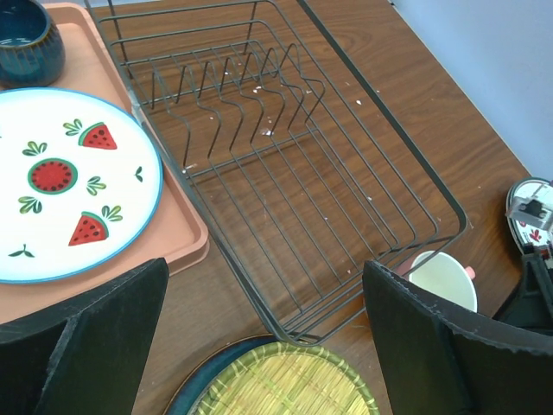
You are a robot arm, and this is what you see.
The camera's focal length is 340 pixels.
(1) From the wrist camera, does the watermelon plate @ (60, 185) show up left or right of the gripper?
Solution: left
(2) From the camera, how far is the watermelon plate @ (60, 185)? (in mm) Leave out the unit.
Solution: 324
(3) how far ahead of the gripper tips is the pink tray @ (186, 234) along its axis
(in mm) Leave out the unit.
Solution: 137
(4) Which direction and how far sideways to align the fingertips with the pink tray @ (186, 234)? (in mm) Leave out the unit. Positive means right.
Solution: -92
